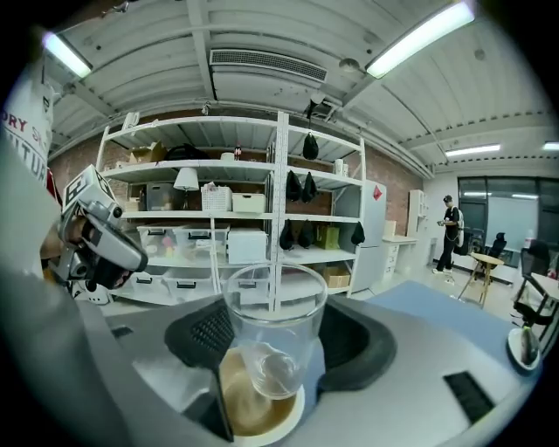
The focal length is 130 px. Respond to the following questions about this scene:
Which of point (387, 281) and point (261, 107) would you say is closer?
point (261, 107)

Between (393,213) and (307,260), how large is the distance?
253.1 centimetres

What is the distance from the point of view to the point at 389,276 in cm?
178.7

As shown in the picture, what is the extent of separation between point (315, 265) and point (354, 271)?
0.566m

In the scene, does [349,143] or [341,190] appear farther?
[341,190]

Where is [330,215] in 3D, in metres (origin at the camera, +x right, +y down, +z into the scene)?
(0.764, -0.170, 1.891)

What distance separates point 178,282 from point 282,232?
0.958 meters

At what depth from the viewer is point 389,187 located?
7.276ft

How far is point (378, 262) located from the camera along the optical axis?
158.5 centimetres

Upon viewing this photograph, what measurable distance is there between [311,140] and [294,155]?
0.635 m

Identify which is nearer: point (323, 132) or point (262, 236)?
point (262, 236)

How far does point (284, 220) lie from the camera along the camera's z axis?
1122mm

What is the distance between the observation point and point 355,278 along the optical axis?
1.439m

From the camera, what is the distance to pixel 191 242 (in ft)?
2.831

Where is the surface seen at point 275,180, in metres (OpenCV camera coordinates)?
(-0.034, -0.385, 1.054)

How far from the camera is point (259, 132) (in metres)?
1.121

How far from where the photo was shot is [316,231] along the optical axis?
1732mm
